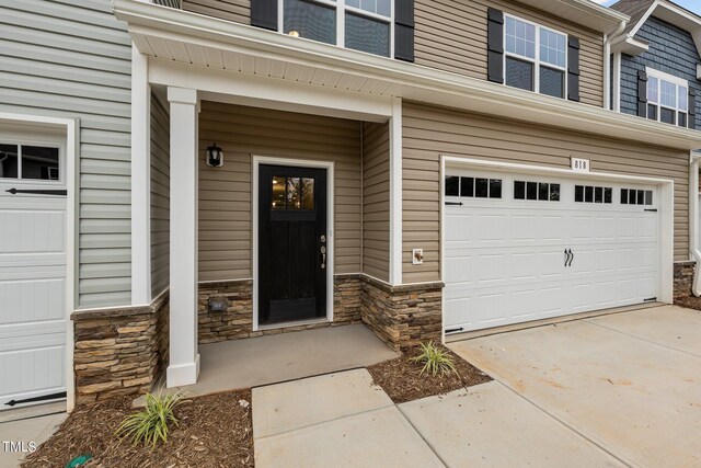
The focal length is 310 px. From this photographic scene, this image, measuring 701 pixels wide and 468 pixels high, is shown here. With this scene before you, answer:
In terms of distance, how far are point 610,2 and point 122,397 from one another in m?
11.2

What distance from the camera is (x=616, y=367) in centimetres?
306

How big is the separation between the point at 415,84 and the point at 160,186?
8.81 ft

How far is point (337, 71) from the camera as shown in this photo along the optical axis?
2861mm

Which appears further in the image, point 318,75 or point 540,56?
point 540,56

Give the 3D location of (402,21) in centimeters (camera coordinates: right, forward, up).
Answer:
(65, 382, 264)

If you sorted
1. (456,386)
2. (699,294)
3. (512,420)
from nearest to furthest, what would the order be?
(512,420) → (456,386) → (699,294)

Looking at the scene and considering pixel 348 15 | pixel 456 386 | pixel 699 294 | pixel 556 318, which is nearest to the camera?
pixel 456 386

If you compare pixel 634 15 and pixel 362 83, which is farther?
pixel 634 15

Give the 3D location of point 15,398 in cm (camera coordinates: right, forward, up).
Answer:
(-262, 241, -129)

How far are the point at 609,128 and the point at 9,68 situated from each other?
6.49 m

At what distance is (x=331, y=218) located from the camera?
4098 mm

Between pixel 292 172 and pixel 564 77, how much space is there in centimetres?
464

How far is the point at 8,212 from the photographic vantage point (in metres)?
2.37

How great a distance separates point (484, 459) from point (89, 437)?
257 centimetres

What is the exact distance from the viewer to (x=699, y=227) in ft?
20.6

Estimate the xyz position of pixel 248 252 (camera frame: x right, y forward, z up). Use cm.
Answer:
(-125, 377, -23)

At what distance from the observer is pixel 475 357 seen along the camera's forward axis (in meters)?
3.29

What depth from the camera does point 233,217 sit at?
3.71 m

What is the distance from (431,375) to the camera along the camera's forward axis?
2.87 m

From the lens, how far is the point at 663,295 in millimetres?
5363

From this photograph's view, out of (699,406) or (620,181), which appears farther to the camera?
(620,181)

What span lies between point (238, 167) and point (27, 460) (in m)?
2.92
